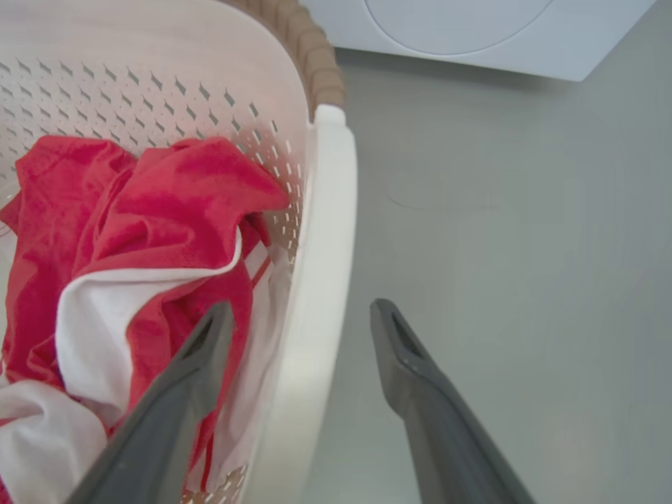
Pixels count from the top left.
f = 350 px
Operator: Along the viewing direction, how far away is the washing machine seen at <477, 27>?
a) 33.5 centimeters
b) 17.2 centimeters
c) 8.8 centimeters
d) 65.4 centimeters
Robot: b)
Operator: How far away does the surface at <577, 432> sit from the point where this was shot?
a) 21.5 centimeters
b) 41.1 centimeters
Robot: a)
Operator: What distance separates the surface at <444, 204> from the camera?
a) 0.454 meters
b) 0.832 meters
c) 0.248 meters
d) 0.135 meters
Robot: c)
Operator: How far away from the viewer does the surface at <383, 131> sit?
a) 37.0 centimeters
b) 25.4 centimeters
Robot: b)
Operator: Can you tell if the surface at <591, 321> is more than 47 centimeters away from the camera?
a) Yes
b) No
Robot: b)
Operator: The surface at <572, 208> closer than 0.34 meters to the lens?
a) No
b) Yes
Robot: b)
